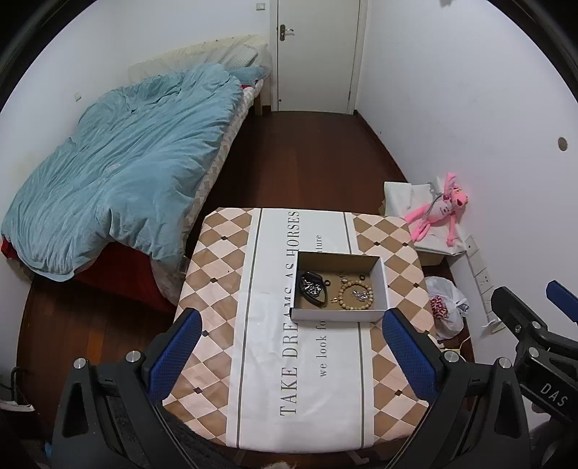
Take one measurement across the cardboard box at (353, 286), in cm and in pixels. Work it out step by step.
True span ≈ 18.9 cm
Opposite edges: (294, 286), (387, 286)
Span in pixels = 387 − 294 = 93 px
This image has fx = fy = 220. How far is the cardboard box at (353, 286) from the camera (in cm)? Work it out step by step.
Distance = focal length × true span / span in pixels = 220 × 18.9 / 93 = 44.7 cm
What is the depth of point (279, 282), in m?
0.47
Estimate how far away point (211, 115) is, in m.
0.77
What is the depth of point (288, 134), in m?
1.79
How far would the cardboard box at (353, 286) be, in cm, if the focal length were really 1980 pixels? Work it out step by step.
Distance = focal length × true span / span in pixels = 1980 × 18.9 / 93 = 402.4 cm
